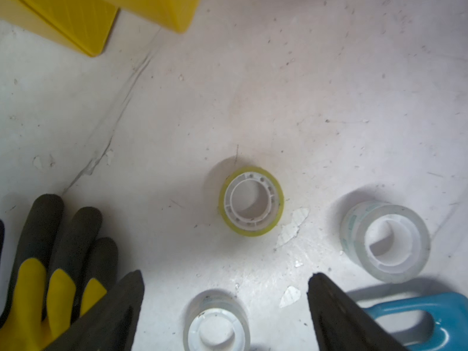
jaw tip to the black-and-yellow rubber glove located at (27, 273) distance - 13 cm
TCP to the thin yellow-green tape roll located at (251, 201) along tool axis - 6 cm
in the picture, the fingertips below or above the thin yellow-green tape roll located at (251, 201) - below
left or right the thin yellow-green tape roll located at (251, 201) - right
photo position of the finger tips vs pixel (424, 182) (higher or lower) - lower
